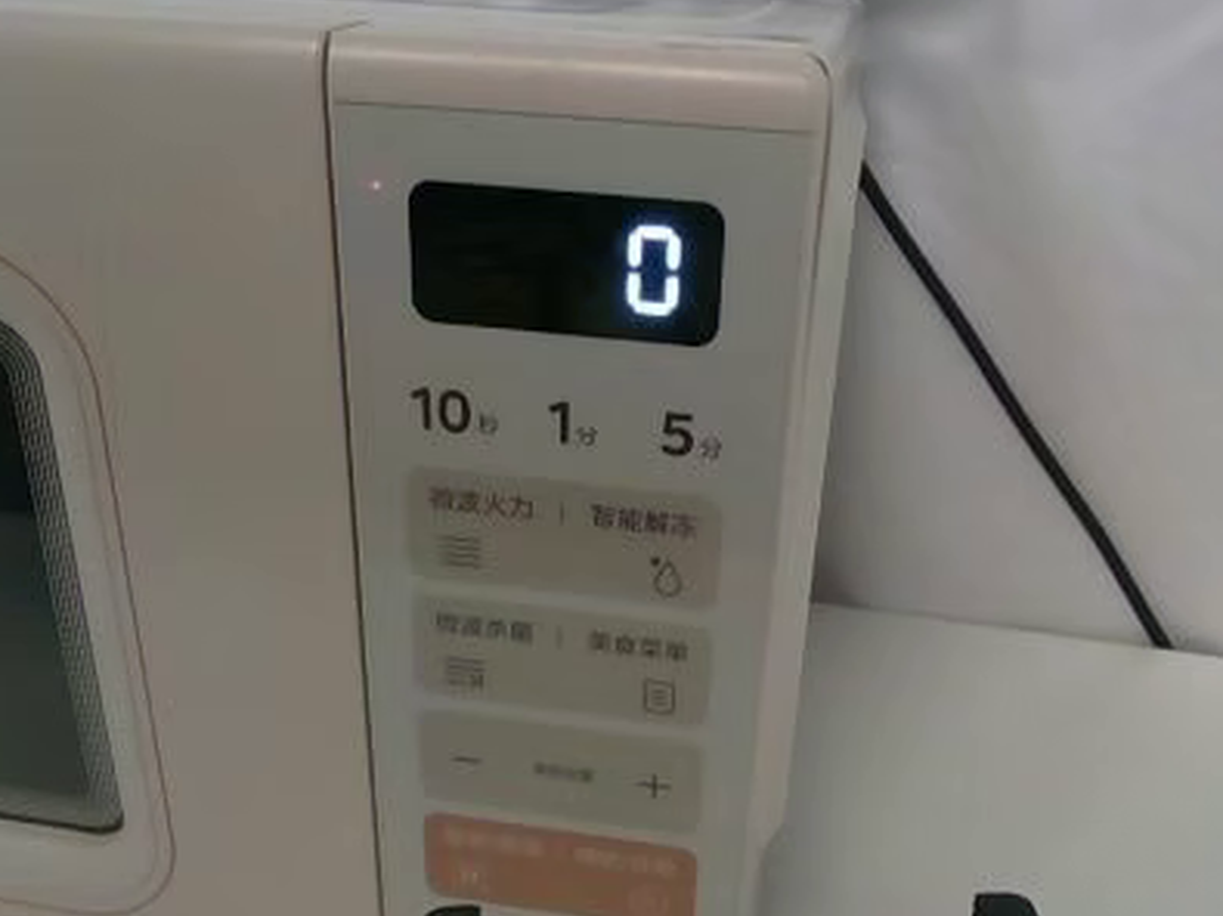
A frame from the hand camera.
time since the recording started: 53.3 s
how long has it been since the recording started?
it's been 53.3 seconds since the recording started.
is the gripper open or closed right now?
the gripper looks open, with its two dark tips well apart.
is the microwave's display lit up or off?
the display is lit up.
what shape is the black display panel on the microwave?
it's a rectangle with rounded corners.
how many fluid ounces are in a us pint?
16 fluid ounces
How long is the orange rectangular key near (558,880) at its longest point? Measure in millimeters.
approx. 61 millimeters
